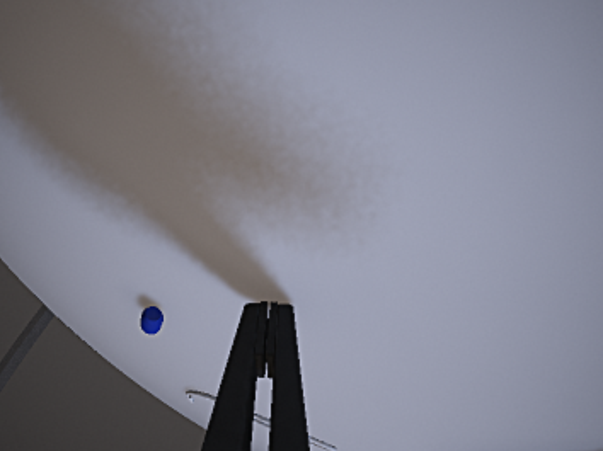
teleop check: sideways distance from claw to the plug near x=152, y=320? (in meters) 0.053 meters to the left
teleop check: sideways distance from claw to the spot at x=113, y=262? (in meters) 0.067 meters to the left
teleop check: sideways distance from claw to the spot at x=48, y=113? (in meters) 0.060 meters to the left
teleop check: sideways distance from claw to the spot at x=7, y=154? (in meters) 0.110 meters to the left
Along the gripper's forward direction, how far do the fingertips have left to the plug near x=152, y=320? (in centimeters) 2.8 centimeters
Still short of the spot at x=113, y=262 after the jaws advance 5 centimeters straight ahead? No
